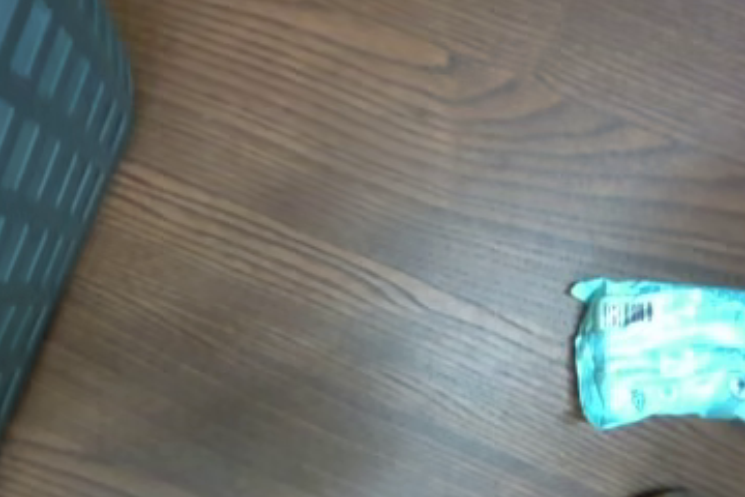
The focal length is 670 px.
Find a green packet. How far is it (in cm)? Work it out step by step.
Pixel: (702, 351)
Opposite edges: (698, 416), (705, 287)
Apparent size = sqrt((705 - 698)^2 + (416 - 287)^2) = 129 px
Physical size ≈ 6.6 cm
Distance = focal length * physical size / apparent size = 670 * 6.6 / 129 = 34.3 cm
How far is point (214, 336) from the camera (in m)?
0.39
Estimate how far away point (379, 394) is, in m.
0.38
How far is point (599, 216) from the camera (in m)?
0.37
